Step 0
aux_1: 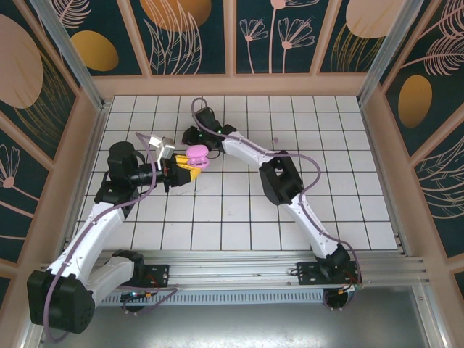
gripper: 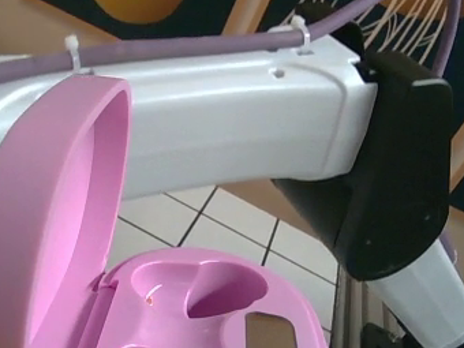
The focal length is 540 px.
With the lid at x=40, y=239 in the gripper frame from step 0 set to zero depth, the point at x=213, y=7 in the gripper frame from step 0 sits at 71.2 cm.
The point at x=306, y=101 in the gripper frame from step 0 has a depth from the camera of 22.7 cm.
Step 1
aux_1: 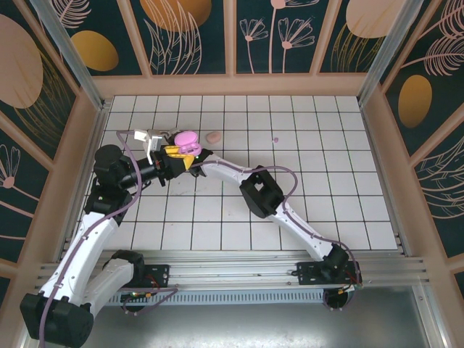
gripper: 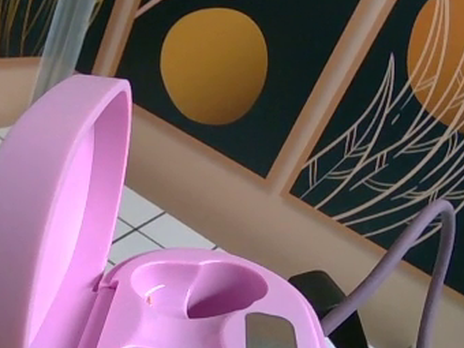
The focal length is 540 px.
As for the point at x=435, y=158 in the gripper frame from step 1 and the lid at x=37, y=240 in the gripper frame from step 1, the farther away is the point at x=435, y=158 in the gripper frame from step 1.
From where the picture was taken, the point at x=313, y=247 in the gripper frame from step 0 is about 76.2 cm away.
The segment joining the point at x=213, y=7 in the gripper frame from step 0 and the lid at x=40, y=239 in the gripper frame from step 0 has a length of 75.1 cm.
